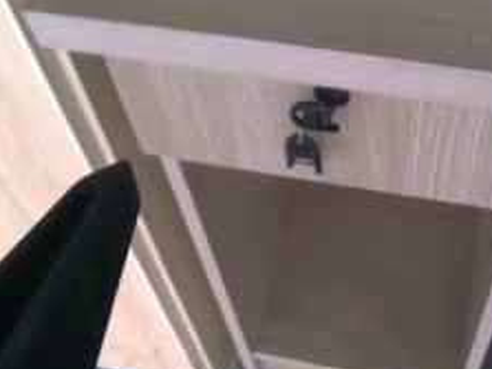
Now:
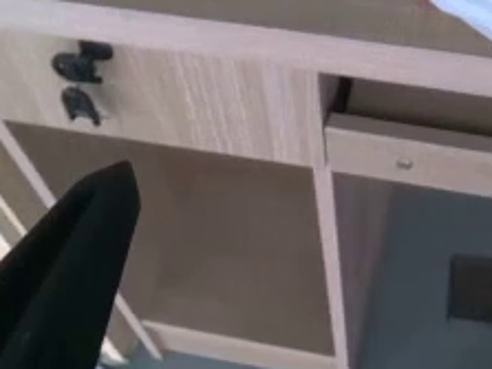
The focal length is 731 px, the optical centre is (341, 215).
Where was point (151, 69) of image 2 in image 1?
[385, 116]
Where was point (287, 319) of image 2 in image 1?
[408, 352]
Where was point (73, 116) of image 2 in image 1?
[292, 162]
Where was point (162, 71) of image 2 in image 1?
[397, 118]
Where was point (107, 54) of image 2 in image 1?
[342, 100]
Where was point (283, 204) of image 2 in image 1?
[387, 230]
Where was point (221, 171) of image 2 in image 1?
[320, 195]
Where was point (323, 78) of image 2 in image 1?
out of view
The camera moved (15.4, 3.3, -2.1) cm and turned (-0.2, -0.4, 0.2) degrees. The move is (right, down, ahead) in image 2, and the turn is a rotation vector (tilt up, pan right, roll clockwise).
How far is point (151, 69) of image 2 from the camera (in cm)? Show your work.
In image 1: (385, 116)
Lens distortion: small
With the camera's turn undone = (385, 116) rotated by (0.2, 0.4, -0.2) degrees = (390, 113)
Disparity in x = 390 - 151 = 239 px
Pixels from centre = 390 - 341 = 49 px
Depth = (focal length · move right - pixels from centre · move ahead) / disparity = (731 · 15.4 - 49 · (-2.1)) / 239 = (11257.4 - (-102.9)) / 239 = 11360.3 / 239 = 47.5 cm
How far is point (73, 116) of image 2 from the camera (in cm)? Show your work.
In image 1: (292, 162)
Lens distortion: small
With the camera's turn undone = (292, 162) rotated by (0.2, 0.4, -0.2) degrees = (297, 160)
Disparity in x = 297 - 73 = 224 px
Pixels from centre = 297 - 341 = -44 px
Depth = (focal length · move right - pixels from centre · move ahead) / disparity = (731 · 15.4 - (-44) · (-2.1)) / 224 = (11257.4 - 92.4) / 224 = 11165 / 224 = 49.8 cm
